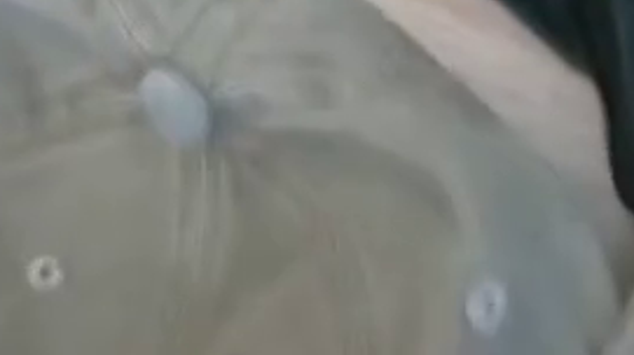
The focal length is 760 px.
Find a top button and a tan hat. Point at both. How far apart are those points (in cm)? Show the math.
Top button: pixel (176, 103), depth ≈ 15.1 cm
Tan hat: pixel (181, 218), depth ≈ 18.2 cm
Difference in the image plane ≈ 2.2 cm
Depth difference = 18.2 − 15.1 = 3.1 cm
Total distance = √(difference in the image plane² + depth difference²) = √(2.2² + 3.1²) = 3.8 cm
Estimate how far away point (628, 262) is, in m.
0.188
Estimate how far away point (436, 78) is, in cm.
14.8
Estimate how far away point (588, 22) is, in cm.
17.4
